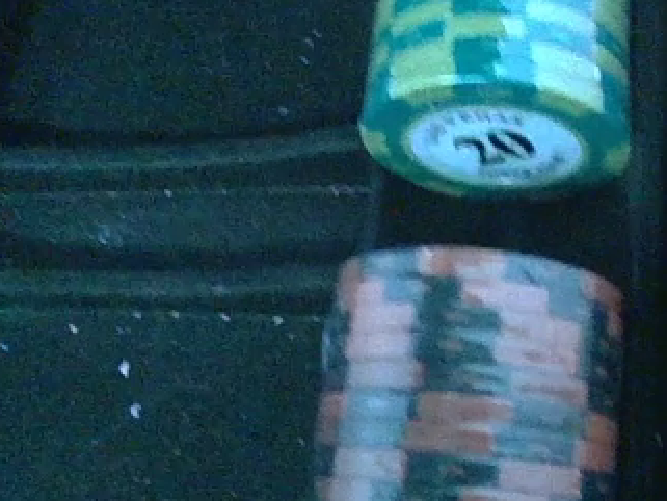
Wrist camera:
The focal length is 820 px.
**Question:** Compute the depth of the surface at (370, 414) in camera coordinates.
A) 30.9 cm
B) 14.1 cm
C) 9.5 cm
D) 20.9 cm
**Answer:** C

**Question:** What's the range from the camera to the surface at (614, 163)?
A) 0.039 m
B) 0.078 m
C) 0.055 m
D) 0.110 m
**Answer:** D

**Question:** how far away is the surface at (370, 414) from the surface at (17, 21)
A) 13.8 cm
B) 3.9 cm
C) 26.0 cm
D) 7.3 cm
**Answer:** A

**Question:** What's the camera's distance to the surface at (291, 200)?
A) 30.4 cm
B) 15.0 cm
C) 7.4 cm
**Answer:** B

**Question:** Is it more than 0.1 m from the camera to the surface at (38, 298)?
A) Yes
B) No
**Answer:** A

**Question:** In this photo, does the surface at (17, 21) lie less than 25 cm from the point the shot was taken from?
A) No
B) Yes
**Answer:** B

